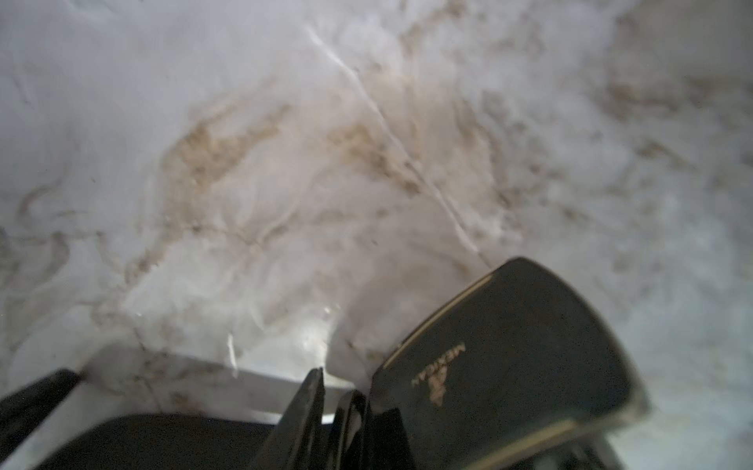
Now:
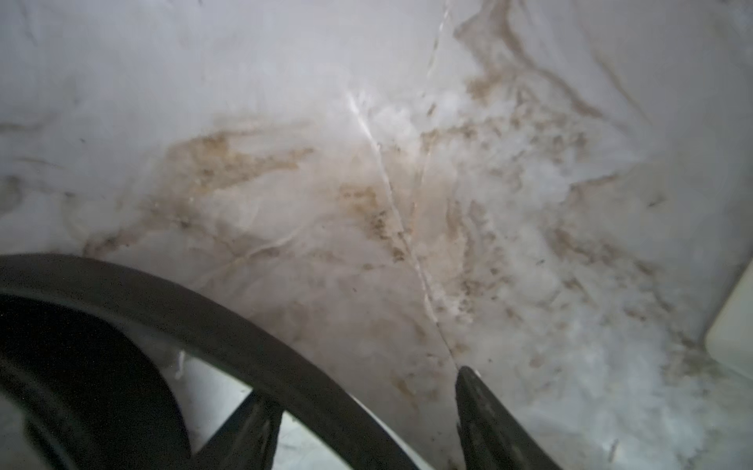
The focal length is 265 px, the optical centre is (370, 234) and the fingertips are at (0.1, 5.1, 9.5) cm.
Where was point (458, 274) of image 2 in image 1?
[489, 187]
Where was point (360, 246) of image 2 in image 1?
[367, 192]
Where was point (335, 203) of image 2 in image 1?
[328, 155]
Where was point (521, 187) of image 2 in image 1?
[544, 49]
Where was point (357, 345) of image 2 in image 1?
[394, 301]
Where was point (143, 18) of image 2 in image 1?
[99, 38]
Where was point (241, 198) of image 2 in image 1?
[237, 184]
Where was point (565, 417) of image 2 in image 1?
[683, 325]
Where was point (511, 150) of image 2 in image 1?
[516, 8]
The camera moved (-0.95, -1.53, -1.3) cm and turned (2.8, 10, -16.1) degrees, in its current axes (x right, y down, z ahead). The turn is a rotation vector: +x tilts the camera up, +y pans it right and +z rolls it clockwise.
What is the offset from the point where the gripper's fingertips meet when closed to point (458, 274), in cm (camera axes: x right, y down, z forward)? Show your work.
Match in image 1: (489, 187)
Lens distortion: small, but non-square pixels can throw off triangulation
Depth by eye ≈ 10.2 cm
Right of the camera = (x − centre x) × depth / focal length = (458 − 370) × 10.2 / 265 = 3.4 cm
Down from the camera = (y − centre y) × depth / focal length = (274 − 234) × 10.2 / 265 = 1.5 cm
Offset = (right, down, depth) − fingertips = (3.4, 1.5, 10.2) − (0.1, 5.1, 9.5) = (3.3, -3.6, 0.7) cm
Between the fingers? no
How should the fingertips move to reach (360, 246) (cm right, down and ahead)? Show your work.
Match in image 1: (367, 192)
Lens distortion: small
Without the rotation = (367, 192) rotated by (-2.8, -10, 16.1) degrees = (331, 199)
Disparity in y = 199 − 246 = -47 px
Pixels from centre = 199 − 234 = -35 px
Depth = (focal length × move down − pixels from centre × move ahead) / disparity = (265 × (-1.53) − (-35) × (-1.3)) / (-47) = (-405.45 − 45.5) / (-47) = -450.95 / (-47) = 9.6 cm
Right of the camera = (x − centre x) × depth / focal length = (360 − 370) × 9.6 / 265 = -0.4 cm
Down from the camera = (y − centre y) × depth / focal length = (246 − 234) × 9.6 / 265 = 0.4 cm
Offset = (right, down, depth) − fingertips = (-0.4, 0.4, 9.6) − (0.1, 5.1, 9.5) = (-0.5, -4.7, 0.1) cm
Between the fingers? no
